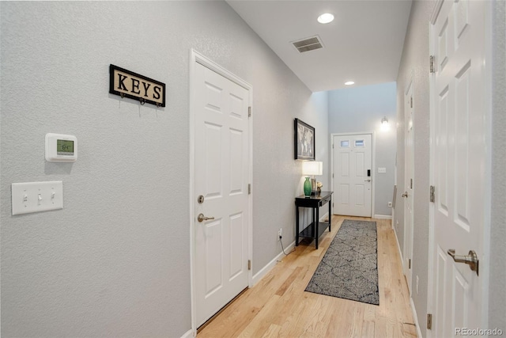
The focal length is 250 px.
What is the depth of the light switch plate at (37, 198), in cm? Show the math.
Endpoints: (11, 199), (63, 196)
Real size ≈ 21.0 cm
Size in pixels = √((63 - 11)² + (199 - 196)²) = 52 px
Depth = focal length · real size / size in pixels = 250 · 21.0 / 52 = 101.0 cm
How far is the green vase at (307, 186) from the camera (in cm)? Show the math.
Endpoints: (307, 176), (307, 196)
Real size ≈ 31.1 cm
Size in pixels = 196 - 176 = 20 px
Depth = focal length · real size / size in pixels = 250 · 31.1 / 20 = 388.8 cm
